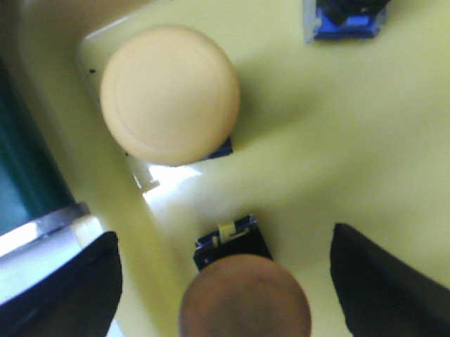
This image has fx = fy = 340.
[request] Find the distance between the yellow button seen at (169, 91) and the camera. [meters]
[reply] Roughly 0.095 m.
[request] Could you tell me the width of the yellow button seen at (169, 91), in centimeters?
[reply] Roughly 3.9 cm.
